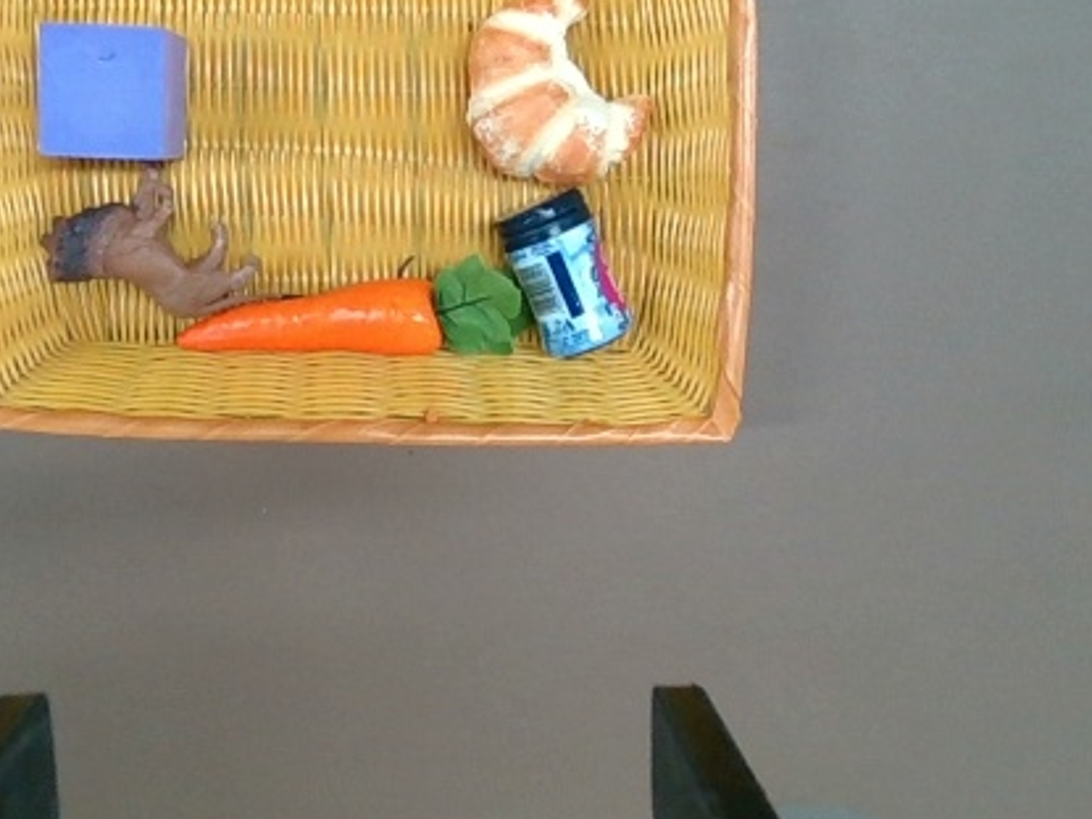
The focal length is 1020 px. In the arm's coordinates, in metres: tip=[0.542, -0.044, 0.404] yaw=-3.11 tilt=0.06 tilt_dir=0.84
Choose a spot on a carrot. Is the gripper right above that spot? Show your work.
Carrot: at (385, 317)
Where the gripper would land: (426, 337)
Offset right in the image ≈ -0.021 m
Offset up in the image ≈ 0.010 m
Image right, in the arm's axes = (cos(yaw), sin(yaw)) = (cos(-3.11), sin(-3.11)) = (-1.000, -0.032)
Image up, in the arm's axes = (-sin(yaw), cos(yaw)) = (0.032, -1.000)
Move = offset right · image right + offset up · image up = -0.021 · (-1.000, -0.032) + 0.010 · (0.032, -1.000) = (0.021, -0.009) m
Target = tip + move = (0.542, -0.044) + (0.021, -0.009) = (0.563, -0.053) m
Distance to move = √(0.021² + (-0.009)²) = 0.023 m
Lined up (within 0.02 m)? 0.023 ≥ 0.02, so no
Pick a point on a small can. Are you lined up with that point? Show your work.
Small can: at (551, 238)
Where the gripper would land: (426, 337)
Offset right in the image ≈ 0.064 m
Offset up in the image ≈ 0.050 m
Image right, in the arm's axes = (cos(yaw), sin(yaw)) = (cos(-3.11), sin(-3.11)) = (-1.000, -0.032)
Image up, in the arm's axes = (-sin(yaw), cos(yaw)) = (0.032, -1.000)
Move = offset right · image right + offset up · image up = 0.064 · (-1.000, -0.032) + 0.050 · (0.032, -1.000) = (-0.062, -0.052) m
Target = tip + move = (0.542, -0.044) + (-0.062, -0.052) = (0.480, -0.096) m
Distance to move = √((-0.062)² + (-0.052)²) = 0.081 m
Lined up (within 0.02 m)? 0.081 ≥ 0.02, so no
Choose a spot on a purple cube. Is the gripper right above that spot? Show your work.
Purple cube: at (111, 80)
Where the gripper would land: (426, 337)
Offset right in the image ≈ -0.145 m
Offset up in the image ≈ 0.129 m
Image right, in the arm's axes = (cos(yaw), sin(yaw)) = (cos(-3.11), sin(-3.11)) = (-1.000, -0.032)
Image up, in the arm's axes = (-sin(yaw), cos(yaw)) = (0.032, -1.000)
Move = offset right · image right + offset up · image up = -0.145 · (-1.000, -0.032) + 0.129 · (0.032, -1.000) = (0.149, -0.124) m
Target = tip + move = (0.542, -0.044) + (0.149, -0.124) = (0.691, -0.168) m
Distance to move = √(0.149² + (-0.124)²) = 0.194 m
Lined up (within 0.02 m)? 0.194 ≥ 0.02, so no
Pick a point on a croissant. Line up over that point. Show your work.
Croissant: at (543, 125)
Where the gripper would land: (426, 337)
Offset right in the image ≈ 0.059 m
Offset up in the image ≈ 0.105 m
Image right, in the arm's axes = (cos(yaw), sin(yaw)) = (cos(-3.11), sin(-3.11)) = (-1.000, -0.032)
Image up, in the arm's axes = (-sin(yaw), cos(yaw)) = (0.032, -1.000)
Move = offset right · image right + offset up · image up = 0.059 · (-1.000, -0.032) + 0.105 · (0.032, -1.000) = (-0.056, -0.107) m
Target = tip + move = (0.542, -0.044) + (-0.056, -0.107) = (0.486, -0.151) m
Distance to move = √((-0.056)² + (-0.107)²) = 0.121 m
Already lined up (within 0.02 m)? 0.121 ≥ 0.02, so no
